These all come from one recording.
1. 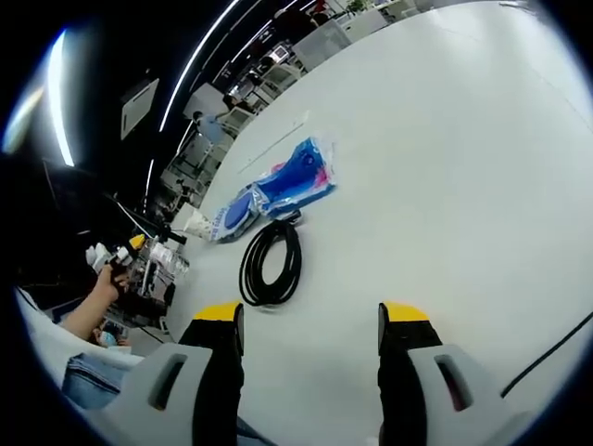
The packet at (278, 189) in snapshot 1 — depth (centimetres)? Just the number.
29.4
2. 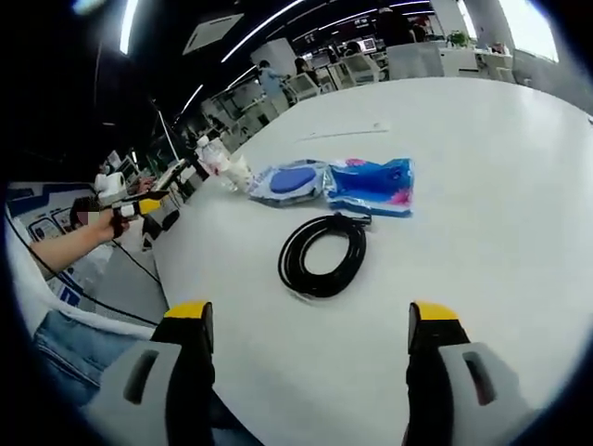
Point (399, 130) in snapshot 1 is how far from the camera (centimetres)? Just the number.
19.6
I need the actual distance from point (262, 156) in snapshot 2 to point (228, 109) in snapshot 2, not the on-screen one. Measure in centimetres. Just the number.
503.9
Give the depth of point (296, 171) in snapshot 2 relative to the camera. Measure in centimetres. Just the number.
39.8
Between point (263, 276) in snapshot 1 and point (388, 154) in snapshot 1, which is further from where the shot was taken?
point (263, 276) in snapshot 1
